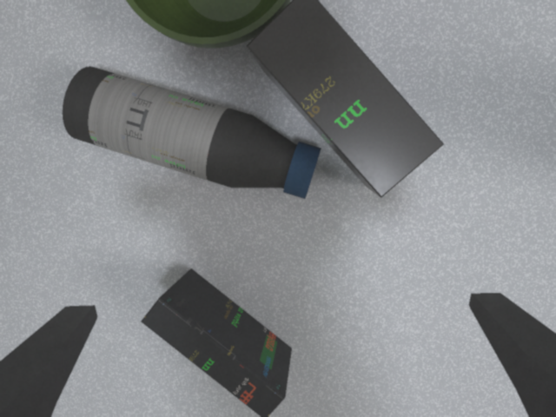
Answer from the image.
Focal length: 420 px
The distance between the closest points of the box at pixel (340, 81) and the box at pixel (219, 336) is 110 mm.
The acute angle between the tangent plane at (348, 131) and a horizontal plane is 0 degrees.
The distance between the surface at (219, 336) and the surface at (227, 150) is 99 mm.
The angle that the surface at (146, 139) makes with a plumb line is 69 degrees.
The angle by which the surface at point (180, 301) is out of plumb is 0 degrees.
